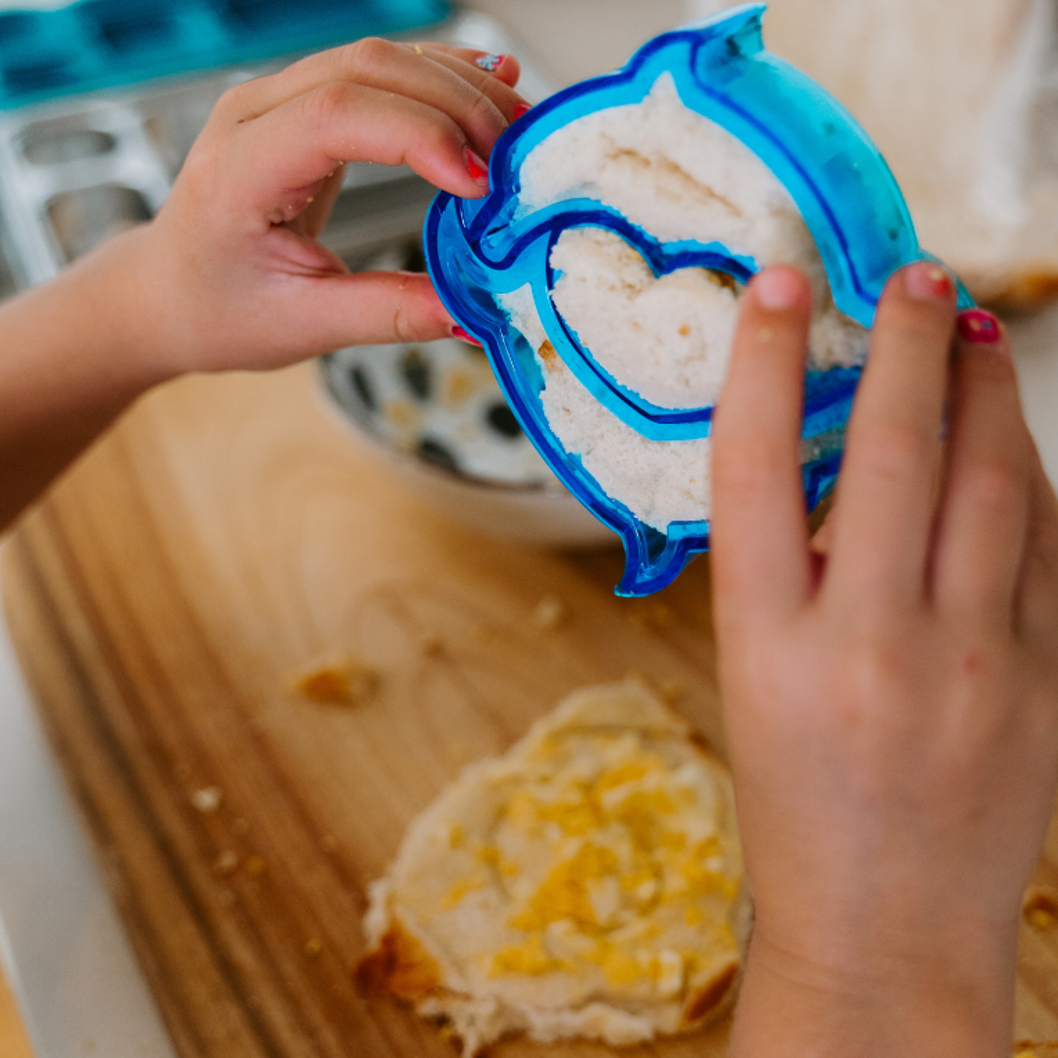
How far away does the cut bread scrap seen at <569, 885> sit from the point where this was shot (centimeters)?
It's roughly 45.9 cm from the lens.
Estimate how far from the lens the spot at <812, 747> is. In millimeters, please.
I'd say 336 mm.
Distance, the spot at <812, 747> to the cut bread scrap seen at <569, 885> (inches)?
Just about 5.5 in.
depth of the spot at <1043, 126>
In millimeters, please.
Looks like 675 mm.
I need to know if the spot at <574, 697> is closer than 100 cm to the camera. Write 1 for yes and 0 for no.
1
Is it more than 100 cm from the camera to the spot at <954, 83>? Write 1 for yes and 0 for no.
0
